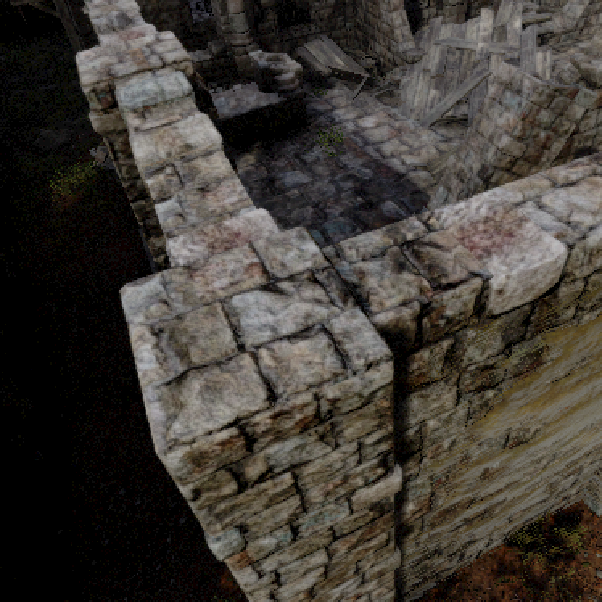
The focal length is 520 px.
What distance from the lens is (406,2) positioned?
21.7 metres

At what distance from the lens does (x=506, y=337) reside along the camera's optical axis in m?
3.76

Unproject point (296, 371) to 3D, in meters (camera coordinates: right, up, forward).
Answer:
(-0.01, -0.36, 2.83)

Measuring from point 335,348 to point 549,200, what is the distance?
206 cm

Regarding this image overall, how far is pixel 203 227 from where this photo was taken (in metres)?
3.83

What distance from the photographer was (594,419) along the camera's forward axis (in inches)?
224

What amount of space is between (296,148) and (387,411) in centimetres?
1407

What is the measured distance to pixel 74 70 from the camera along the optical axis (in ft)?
82.0

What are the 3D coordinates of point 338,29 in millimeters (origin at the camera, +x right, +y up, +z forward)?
(1662, 11792, 21153)

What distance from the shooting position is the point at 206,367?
2912 mm

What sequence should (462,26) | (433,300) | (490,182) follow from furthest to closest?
1. (462,26)
2. (490,182)
3. (433,300)

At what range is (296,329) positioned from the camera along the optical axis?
302 centimetres

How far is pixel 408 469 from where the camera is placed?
4581 millimetres

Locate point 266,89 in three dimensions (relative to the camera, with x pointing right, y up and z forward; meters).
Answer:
(-1.10, 6.97, 16.35)

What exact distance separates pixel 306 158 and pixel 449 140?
4546 mm

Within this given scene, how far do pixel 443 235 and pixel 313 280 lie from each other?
0.99 metres

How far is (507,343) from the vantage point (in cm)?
384

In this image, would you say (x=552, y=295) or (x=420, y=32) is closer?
(x=552, y=295)

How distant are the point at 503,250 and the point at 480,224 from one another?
293 mm

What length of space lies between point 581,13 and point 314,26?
11.1 m

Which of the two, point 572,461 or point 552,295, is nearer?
point 552,295

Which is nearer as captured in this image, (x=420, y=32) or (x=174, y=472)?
(x=174, y=472)

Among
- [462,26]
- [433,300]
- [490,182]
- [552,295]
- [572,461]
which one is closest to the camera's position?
[433,300]
